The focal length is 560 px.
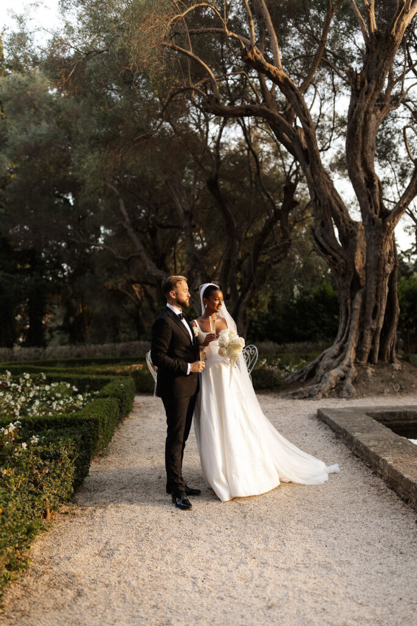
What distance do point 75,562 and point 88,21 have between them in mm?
10173

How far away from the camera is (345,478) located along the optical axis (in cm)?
504

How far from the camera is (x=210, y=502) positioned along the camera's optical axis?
14.6 ft

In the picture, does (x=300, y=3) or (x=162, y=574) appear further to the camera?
(x=300, y=3)

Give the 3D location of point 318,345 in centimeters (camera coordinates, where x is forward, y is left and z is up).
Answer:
(1711, -334, -99)

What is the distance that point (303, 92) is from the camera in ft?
36.4

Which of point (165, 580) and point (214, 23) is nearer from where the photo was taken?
point (165, 580)

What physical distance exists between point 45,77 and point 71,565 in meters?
14.0

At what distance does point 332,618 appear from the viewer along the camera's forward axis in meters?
2.61

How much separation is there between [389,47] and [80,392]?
836 centimetres

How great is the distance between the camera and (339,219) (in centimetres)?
1066

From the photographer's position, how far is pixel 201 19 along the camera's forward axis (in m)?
12.3

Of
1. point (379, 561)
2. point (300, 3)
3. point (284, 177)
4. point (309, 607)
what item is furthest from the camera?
point (284, 177)

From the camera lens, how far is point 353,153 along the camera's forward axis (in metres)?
10.8

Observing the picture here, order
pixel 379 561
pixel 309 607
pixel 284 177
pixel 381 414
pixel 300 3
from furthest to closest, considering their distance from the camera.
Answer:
pixel 284 177 → pixel 300 3 → pixel 381 414 → pixel 379 561 → pixel 309 607

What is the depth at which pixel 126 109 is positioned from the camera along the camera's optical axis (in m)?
13.3

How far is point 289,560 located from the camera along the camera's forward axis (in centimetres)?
332

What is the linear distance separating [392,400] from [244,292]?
26.3 ft

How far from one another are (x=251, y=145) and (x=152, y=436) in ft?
36.5

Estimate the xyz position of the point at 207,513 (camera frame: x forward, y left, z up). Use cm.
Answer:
(420, 0, -149)

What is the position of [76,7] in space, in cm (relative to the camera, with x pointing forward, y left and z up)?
(1066, 249, 578)

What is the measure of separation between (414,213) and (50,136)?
481 inches

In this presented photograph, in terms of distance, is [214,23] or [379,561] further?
[214,23]
